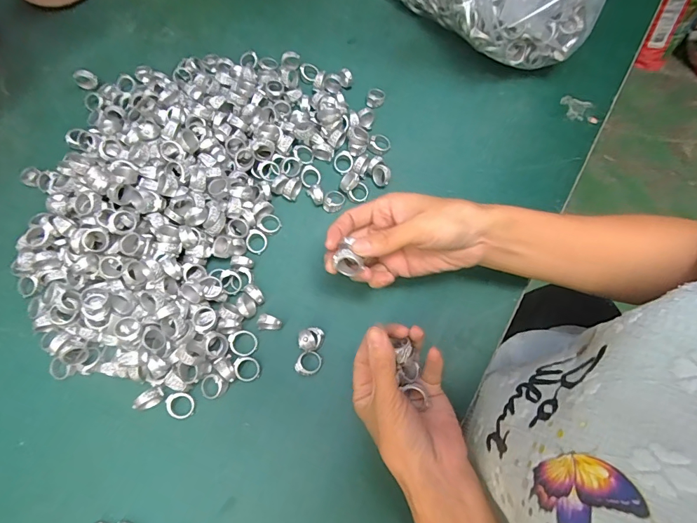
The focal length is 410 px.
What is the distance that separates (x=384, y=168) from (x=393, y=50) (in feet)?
0.604

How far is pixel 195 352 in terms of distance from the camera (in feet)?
1.157

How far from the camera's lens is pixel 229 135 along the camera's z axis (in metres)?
0.416

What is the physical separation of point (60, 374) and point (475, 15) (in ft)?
1.771

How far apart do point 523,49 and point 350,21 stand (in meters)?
0.215

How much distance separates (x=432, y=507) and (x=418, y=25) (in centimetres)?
52.1

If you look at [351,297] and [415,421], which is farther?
[351,297]

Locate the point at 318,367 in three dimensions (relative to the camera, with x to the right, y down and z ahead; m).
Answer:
(-0.026, 0.094, 0.363)

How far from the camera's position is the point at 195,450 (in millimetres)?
339

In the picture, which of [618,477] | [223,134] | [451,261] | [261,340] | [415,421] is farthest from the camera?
[223,134]

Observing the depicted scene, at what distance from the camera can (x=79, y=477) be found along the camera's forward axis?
0.336 metres

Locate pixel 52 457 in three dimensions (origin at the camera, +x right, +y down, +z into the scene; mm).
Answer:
(-247, 164, 341)

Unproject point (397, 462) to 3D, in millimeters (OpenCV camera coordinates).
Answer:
(34, 136, 277)

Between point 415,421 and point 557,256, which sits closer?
point 415,421

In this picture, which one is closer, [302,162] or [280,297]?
[280,297]

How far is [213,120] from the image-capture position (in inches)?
16.44

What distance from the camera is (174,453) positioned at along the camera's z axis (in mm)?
340

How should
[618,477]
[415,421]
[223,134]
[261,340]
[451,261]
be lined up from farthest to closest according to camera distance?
[223,134]
[261,340]
[451,261]
[415,421]
[618,477]

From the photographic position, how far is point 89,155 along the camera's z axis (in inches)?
15.59

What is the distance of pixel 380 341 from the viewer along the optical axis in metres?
0.287

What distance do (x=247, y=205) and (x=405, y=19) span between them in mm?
327

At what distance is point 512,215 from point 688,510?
0.206 metres

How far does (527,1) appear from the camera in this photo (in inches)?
16.79
